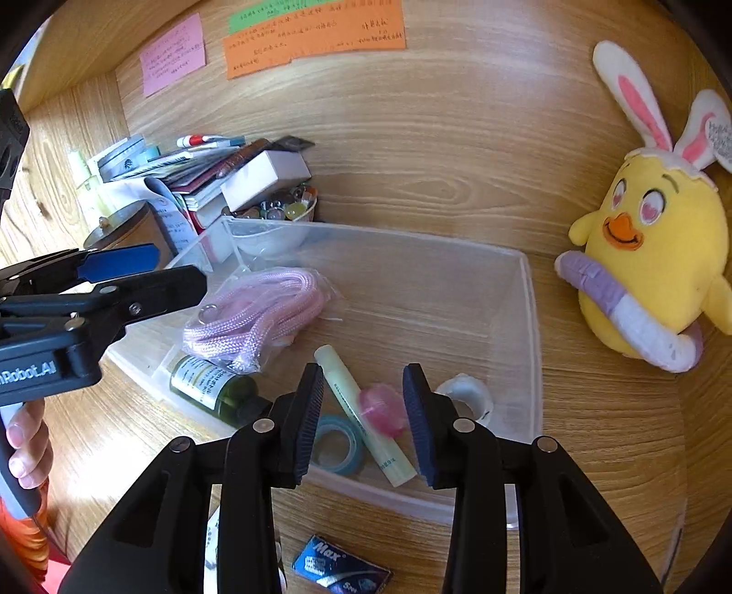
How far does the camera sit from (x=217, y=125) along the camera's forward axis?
0.28 meters

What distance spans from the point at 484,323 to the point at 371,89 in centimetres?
24.4

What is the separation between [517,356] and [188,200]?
12.50 inches

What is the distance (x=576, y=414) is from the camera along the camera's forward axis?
150 mm

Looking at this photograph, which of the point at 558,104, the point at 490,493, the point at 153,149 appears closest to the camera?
the point at 490,493

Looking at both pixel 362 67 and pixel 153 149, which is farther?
pixel 153 149

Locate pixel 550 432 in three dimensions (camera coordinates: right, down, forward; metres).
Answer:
(0.131, 0.089, 0.147)

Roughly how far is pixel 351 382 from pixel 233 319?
0.307ft

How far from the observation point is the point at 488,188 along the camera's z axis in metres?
0.25

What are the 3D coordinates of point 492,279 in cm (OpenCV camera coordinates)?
(9.4, -1.7, 18.6)

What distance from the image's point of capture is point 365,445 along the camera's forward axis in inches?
6.03

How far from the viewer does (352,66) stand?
8.00 inches

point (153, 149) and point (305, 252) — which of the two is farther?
point (153, 149)

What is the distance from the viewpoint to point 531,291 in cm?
14.2

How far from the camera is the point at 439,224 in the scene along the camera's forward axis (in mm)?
302

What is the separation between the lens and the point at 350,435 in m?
0.15

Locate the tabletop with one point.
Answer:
(608,439)

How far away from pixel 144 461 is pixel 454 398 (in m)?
0.24
